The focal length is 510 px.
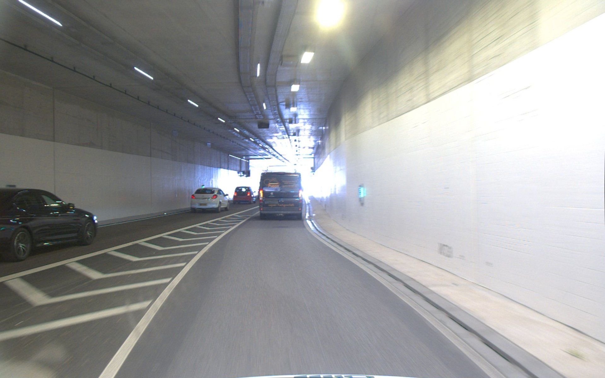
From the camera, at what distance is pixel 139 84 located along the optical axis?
1801 cm

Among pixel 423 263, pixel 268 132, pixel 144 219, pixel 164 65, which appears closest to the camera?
pixel 423 263

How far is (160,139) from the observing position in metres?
30.2

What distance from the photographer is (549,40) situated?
5.84 meters

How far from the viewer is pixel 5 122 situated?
15.8 m

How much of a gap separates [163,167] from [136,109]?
737cm

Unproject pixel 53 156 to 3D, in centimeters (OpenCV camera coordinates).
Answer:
(-921, -103, 1844)

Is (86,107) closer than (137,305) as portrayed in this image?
No

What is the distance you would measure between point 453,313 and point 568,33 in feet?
11.0

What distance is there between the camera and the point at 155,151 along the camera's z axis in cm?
2945

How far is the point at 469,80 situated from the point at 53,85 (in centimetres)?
1533

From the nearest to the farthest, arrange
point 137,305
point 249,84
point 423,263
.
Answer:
point 137,305, point 423,263, point 249,84

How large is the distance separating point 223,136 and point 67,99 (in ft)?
59.8

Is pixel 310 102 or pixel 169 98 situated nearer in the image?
pixel 169 98

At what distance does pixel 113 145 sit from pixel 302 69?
11.6 metres

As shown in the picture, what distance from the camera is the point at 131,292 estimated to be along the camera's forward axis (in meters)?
7.43

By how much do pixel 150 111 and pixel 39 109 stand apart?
7.25 meters

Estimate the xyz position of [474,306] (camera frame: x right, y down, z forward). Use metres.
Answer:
(2.12, 1.46, 6.47)

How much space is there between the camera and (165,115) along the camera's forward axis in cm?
2562

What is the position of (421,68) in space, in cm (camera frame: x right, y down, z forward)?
(233, -230, 1044)

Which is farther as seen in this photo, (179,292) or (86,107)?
(86,107)

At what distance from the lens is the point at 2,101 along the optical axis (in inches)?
618

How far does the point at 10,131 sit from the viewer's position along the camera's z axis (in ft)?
52.9
